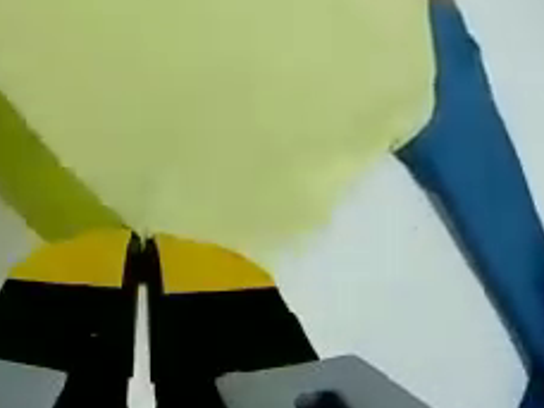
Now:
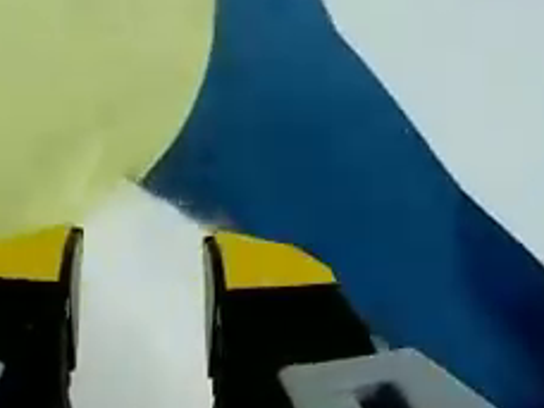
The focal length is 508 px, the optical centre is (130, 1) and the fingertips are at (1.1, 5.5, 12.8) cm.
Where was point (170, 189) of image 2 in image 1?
[410, 173]
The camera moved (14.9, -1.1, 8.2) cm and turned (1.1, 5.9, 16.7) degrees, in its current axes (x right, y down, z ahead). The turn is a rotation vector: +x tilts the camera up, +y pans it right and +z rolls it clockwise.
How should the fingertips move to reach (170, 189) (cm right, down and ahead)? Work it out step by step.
In image 1: (410, 173)
Lens distortion: too large to triangulate
Estimated depth ≈ 19.1 cm
Right of the camera ≈ 1.6 cm
Down from the camera ≈ 7.5 cm
Offset = (right, down, depth) - fingertips = (1.6, 7.5, 19.1) - (1.1, 5.5, 12.8) = (0.5, 2.0, 6.3) cm
Would closing now pinch that exact spot? no
